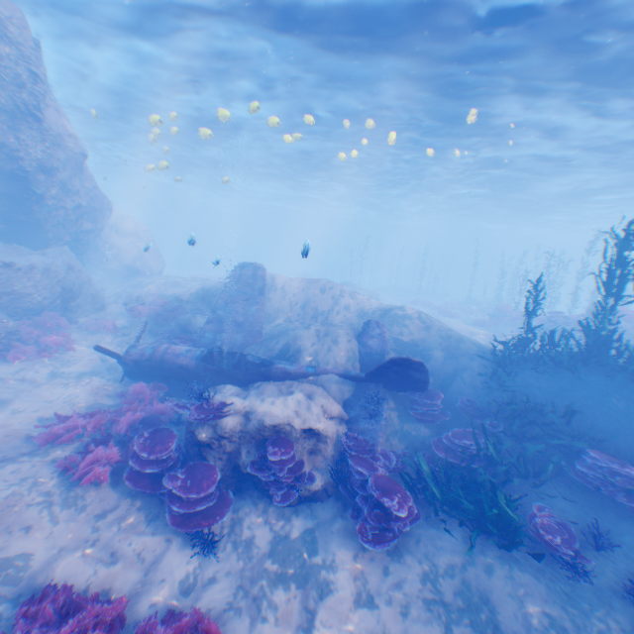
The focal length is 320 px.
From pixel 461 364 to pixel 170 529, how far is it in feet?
33.1

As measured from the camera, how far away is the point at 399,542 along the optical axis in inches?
276

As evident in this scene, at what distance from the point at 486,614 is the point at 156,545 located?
6.53 metres

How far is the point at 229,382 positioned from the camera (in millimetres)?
10117

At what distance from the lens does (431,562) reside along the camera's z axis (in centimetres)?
660

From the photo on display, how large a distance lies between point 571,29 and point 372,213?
1909 inches

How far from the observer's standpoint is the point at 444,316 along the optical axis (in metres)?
29.8

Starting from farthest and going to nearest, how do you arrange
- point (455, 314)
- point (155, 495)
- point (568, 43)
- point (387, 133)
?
point (455, 314)
point (387, 133)
point (568, 43)
point (155, 495)

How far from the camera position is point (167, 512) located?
6910mm

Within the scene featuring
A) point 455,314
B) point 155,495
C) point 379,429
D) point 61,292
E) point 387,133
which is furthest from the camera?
point 455,314

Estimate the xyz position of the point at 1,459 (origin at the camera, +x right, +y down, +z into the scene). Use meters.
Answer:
(-7.43, 3.35, 7.46)

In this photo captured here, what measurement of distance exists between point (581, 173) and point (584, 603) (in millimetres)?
29326

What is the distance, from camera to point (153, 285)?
2066 centimetres

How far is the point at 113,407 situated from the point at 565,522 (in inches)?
499

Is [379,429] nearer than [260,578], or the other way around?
[260,578]

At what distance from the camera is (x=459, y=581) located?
623 centimetres

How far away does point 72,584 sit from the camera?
17.1ft

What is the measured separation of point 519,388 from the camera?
10.1 m

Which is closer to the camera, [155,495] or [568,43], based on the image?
[155,495]

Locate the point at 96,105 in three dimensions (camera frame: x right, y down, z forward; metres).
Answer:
(-14.49, -13.91, 20.84)

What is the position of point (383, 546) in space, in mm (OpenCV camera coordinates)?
(1353, 4640, 6414)

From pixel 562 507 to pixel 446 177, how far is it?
28768 millimetres
